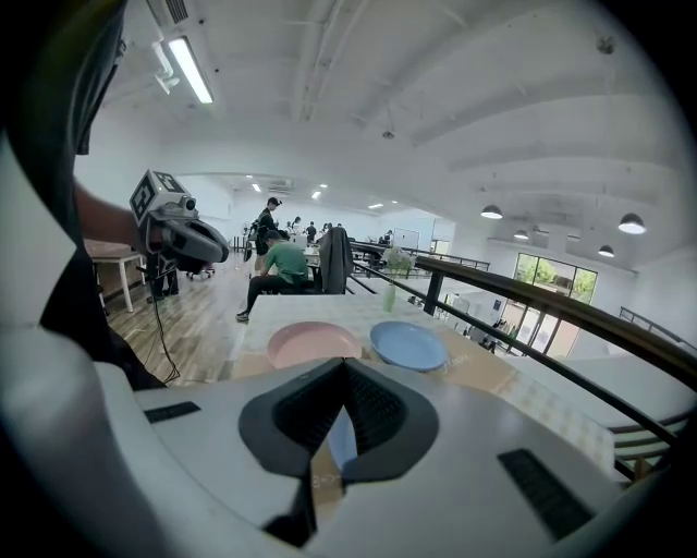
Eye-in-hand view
From the lens, the pink plate @ [312, 342] is about 19 in away.
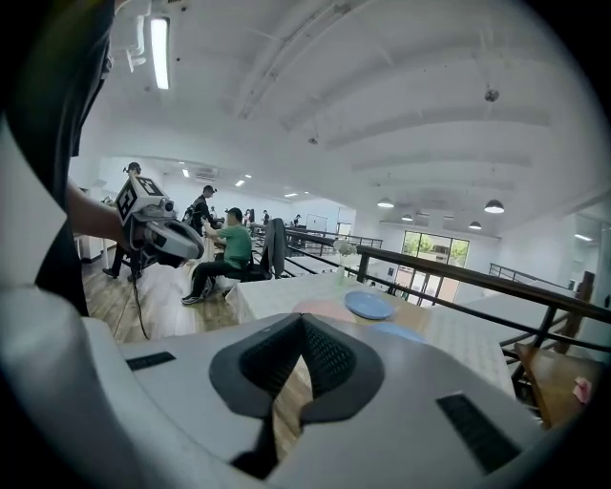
From the lens, the spot at [229, 140] is about 98 in away.
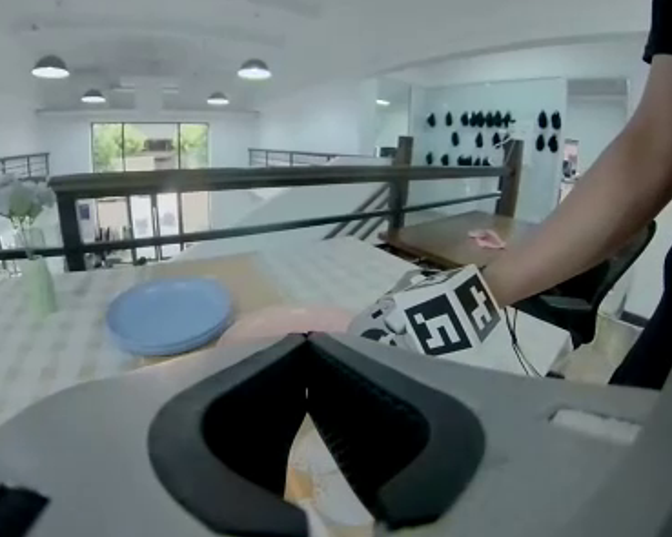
From the lens, the spot at [119, 44] is about 105 in away.
